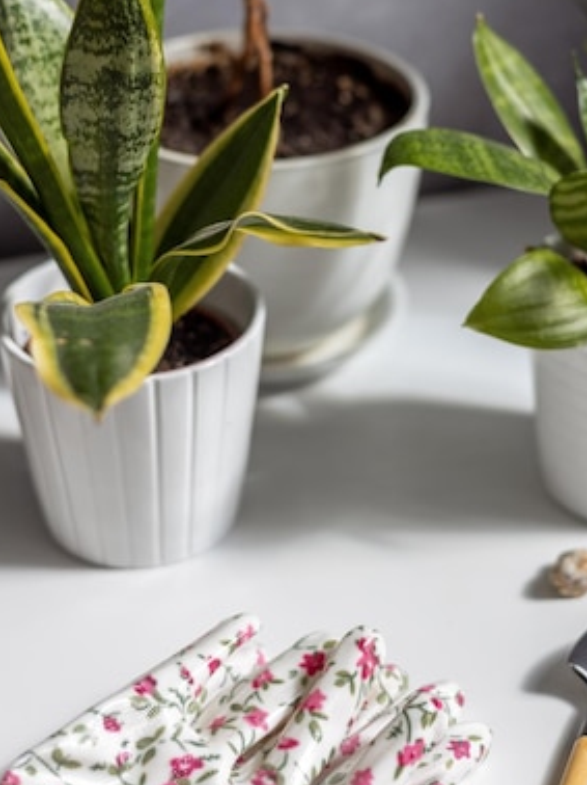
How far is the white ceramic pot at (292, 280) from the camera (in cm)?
98.9
